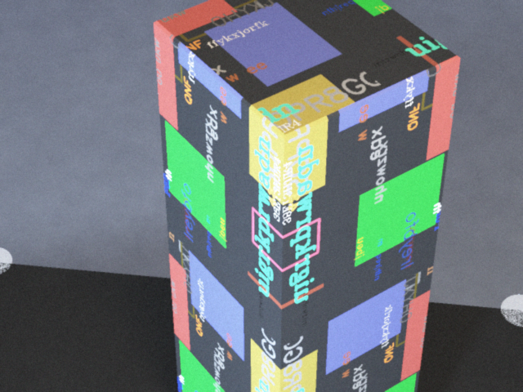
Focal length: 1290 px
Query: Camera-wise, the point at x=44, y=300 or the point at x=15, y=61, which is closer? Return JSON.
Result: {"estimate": "point at x=44, y=300"}
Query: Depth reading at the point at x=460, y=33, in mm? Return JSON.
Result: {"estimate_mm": 2596}
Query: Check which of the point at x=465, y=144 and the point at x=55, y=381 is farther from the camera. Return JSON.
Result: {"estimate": "point at x=465, y=144"}
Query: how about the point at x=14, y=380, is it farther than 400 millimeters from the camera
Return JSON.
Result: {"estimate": true}
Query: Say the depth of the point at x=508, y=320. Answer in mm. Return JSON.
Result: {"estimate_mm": 585}
